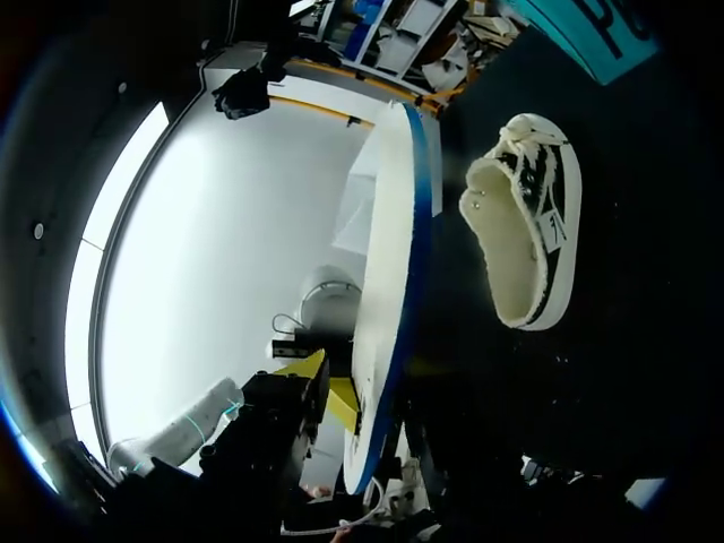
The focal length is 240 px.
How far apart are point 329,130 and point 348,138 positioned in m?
0.180

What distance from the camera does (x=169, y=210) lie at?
4.342ft

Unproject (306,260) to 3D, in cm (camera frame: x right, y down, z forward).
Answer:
(-38.1, -4.9, 160.4)

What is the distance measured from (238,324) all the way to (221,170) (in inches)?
45.29

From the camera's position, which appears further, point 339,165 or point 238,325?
point 339,165

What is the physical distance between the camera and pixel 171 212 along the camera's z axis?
1.329 m

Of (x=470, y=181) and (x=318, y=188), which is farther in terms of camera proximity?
(x=318, y=188)

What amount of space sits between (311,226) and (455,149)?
1.330 meters

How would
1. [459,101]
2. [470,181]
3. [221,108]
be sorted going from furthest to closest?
[221,108]
[459,101]
[470,181]

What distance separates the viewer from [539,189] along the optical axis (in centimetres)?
15.4

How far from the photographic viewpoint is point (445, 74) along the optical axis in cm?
161.7

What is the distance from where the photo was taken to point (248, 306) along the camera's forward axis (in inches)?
56.44

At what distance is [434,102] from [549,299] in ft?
7.752

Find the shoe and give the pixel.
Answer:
(526, 227)

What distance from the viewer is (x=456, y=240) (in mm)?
384

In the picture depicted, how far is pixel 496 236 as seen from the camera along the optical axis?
0.675ft

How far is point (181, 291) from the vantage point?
1.286 metres

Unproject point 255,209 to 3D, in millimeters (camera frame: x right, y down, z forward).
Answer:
(-753, -409, 1534)
